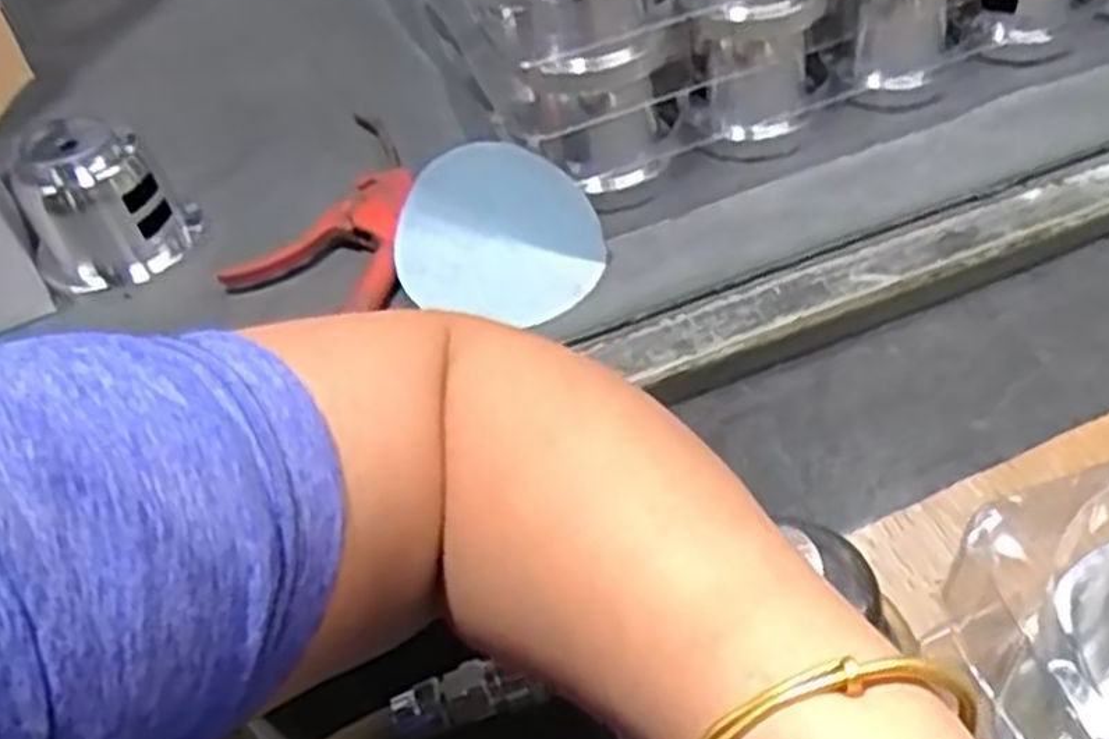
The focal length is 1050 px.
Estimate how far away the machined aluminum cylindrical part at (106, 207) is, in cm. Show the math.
Opposite edges: (19, 209), (198, 209)
Real span ≈ 10.1 cm
Span in the image = 198 - 19 = 179 px
Depth = focal length × real span / span in the image = 1050 × 10.1 / 179 = 59.2 cm
